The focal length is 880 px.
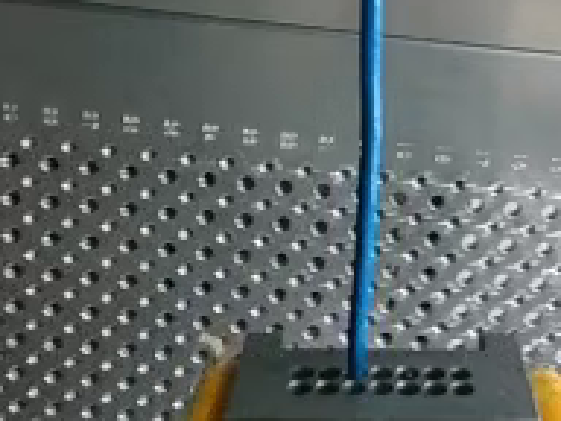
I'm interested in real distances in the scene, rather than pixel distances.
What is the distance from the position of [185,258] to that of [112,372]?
0.080 meters

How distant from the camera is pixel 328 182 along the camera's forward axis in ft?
1.499

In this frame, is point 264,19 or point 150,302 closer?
point 264,19

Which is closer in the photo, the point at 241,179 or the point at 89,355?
the point at 241,179

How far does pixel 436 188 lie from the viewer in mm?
452

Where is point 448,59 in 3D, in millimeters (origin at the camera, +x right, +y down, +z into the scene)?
(83, -75, 435)

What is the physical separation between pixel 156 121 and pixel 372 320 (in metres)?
0.155

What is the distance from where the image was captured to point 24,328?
0.493 meters

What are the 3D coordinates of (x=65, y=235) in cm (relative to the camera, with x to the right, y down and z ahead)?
(-11.2, 1.4, 47.7)

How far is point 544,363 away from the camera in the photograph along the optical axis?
0.471 meters

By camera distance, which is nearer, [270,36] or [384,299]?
[270,36]

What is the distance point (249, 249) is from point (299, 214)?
0.033 meters

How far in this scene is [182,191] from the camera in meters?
0.465

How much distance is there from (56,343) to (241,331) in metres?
0.101

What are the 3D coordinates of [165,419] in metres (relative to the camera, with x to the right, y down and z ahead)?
(-0.065, 0.119, 0.504)

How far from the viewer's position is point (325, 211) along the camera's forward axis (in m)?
0.461

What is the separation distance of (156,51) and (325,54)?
0.083m

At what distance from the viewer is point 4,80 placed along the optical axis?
45.9 cm

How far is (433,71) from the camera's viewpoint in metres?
0.437

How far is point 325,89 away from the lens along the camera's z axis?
1.459ft

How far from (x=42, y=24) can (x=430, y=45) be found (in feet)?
0.622
